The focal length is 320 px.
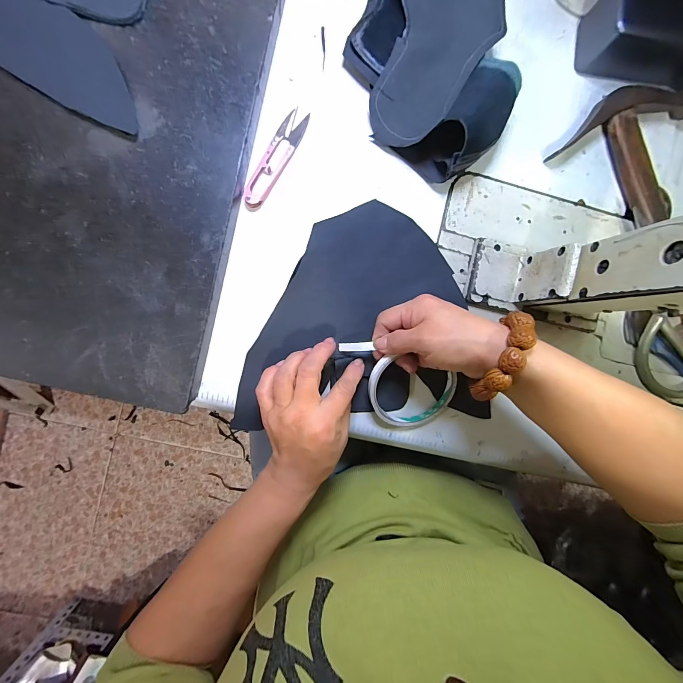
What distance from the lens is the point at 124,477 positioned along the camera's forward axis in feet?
3.400

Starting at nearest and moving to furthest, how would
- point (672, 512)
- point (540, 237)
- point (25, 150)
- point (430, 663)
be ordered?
1. point (430, 663)
2. point (672, 512)
3. point (25, 150)
4. point (540, 237)

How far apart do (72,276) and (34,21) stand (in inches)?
7.78

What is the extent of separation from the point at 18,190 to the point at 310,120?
0.252m

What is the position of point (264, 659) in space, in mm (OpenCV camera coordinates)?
(-43, 175, 175)

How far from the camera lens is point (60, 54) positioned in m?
0.253

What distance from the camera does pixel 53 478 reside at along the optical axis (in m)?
1.015

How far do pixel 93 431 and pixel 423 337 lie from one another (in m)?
1.201

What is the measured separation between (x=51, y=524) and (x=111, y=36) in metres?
1.362

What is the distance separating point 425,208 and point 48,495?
1.382 m

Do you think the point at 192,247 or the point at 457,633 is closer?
the point at 457,633

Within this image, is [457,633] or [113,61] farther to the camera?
[113,61]

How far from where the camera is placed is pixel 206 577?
0.260 metres

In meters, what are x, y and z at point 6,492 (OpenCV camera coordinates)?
(-1.073, 0.483, 1.020)

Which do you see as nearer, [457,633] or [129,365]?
[457,633]

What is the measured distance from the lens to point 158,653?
0.239 m

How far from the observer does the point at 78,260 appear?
0.266m

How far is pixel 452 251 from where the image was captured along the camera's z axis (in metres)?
0.323

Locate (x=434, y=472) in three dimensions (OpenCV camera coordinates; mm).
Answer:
(109, 154, 375)

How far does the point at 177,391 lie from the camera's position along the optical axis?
0.909 ft

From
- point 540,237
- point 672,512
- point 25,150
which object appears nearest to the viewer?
point 672,512

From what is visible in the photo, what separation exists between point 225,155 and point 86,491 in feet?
4.016

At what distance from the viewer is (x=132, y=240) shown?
0.883 feet
